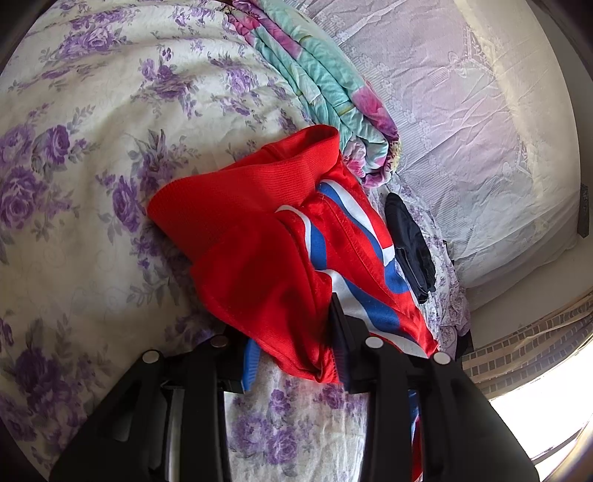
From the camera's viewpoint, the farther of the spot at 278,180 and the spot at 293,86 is the spot at 293,86.
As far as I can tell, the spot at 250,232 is 9.1 centimeters from the camera.
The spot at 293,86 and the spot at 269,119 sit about 15.5 centimeters from each other.
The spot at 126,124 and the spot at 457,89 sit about 83.6 centimeters from each other.
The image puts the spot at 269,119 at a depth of 19.6 centimeters.
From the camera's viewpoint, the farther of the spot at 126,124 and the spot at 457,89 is the spot at 457,89.
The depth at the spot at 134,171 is 7.3 centimeters.
